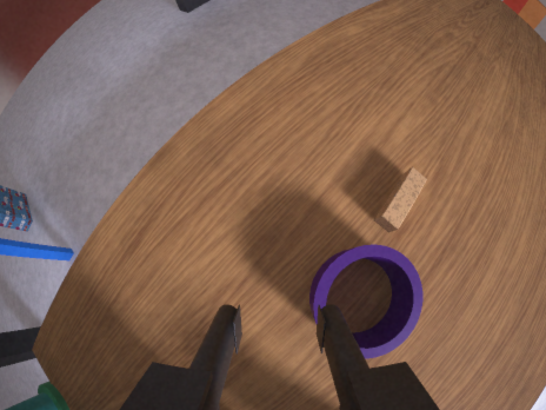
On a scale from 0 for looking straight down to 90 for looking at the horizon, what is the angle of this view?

15°

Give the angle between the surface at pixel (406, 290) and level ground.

89°

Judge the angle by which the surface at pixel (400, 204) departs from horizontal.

0°

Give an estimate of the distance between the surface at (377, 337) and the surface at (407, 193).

14 cm

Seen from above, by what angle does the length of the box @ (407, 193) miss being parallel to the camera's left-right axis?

51°

